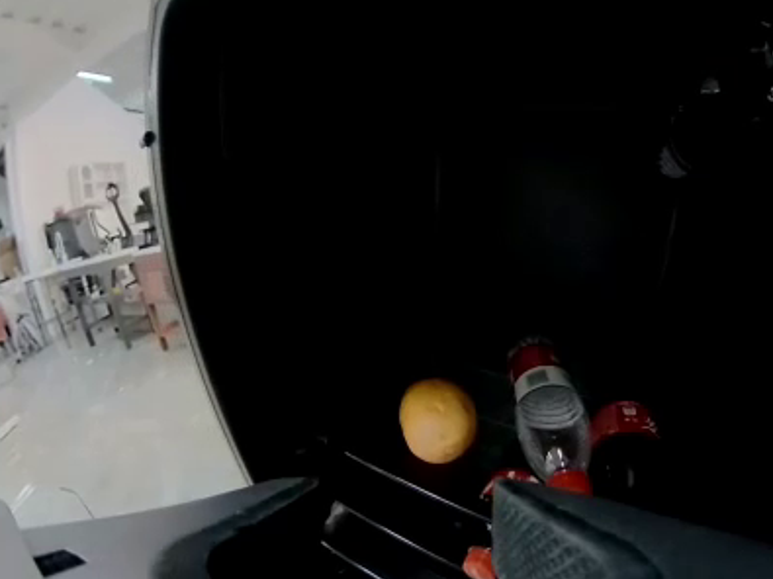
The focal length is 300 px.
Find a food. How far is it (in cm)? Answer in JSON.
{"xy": [439, 415], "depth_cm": 23.7}
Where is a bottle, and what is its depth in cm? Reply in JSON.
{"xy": [550, 419], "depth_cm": 25.4}
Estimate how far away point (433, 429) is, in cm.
23.5
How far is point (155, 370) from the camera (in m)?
1.776
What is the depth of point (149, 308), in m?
1.905
